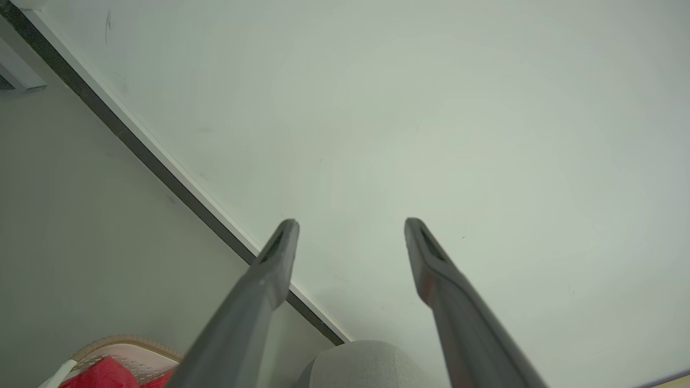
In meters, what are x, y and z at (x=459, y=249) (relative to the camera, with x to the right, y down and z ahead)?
(0.334, 0.129, 0.767)

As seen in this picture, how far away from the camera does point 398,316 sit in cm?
91.5

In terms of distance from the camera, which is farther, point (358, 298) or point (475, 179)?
point (358, 298)

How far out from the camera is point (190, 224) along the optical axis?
68.8 centimetres

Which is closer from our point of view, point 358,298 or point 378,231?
point 378,231

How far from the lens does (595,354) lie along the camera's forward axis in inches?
40.01

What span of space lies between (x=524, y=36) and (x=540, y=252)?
59.1 centimetres

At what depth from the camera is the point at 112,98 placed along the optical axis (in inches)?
21.85

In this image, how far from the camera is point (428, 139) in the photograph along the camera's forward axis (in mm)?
612

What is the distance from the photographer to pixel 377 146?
2.036 ft

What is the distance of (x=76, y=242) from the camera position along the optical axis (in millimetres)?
446

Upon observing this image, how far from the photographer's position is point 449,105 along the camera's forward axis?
57.5 centimetres

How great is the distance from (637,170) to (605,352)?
2.792ft

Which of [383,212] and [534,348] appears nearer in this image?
[383,212]

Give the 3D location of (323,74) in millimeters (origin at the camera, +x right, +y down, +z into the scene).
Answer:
(-46, -274, 545)

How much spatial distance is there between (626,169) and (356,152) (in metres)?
0.694

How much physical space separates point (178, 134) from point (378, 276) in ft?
2.175

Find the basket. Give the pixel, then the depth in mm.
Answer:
(129, 345), 333 mm
